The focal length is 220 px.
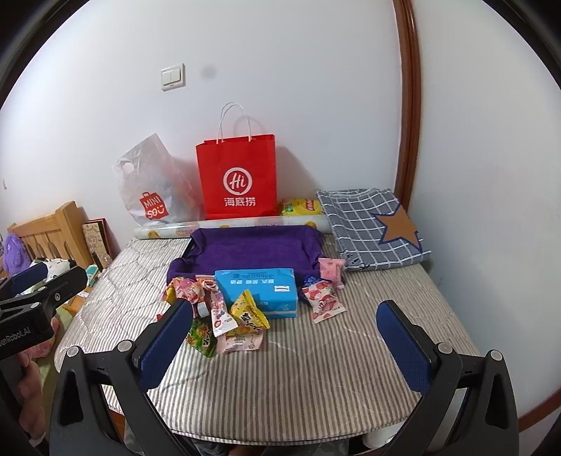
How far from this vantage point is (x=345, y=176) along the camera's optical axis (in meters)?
0.724

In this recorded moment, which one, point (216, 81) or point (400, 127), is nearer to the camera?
point (216, 81)

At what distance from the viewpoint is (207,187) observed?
60.6 cm

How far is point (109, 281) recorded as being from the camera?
441 millimetres

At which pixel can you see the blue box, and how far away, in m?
[257, 291], 0.361 m

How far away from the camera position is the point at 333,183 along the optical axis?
736mm

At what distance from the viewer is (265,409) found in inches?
9.16

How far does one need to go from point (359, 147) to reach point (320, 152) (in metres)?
0.142

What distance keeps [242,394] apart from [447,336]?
0.388m

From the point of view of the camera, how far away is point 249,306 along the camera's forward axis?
0.330 meters

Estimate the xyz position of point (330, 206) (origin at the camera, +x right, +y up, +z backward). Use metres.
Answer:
(0.128, 0.089, -0.595)

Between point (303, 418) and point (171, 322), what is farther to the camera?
point (303, 418)

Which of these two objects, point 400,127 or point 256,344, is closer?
point 256,344

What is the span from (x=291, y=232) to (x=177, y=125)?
527mm

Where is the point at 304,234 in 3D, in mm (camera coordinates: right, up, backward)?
(55, 11, -591)

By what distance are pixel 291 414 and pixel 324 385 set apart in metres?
0.067

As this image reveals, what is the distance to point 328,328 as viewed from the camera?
356 mm

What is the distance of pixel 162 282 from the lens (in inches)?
17.96
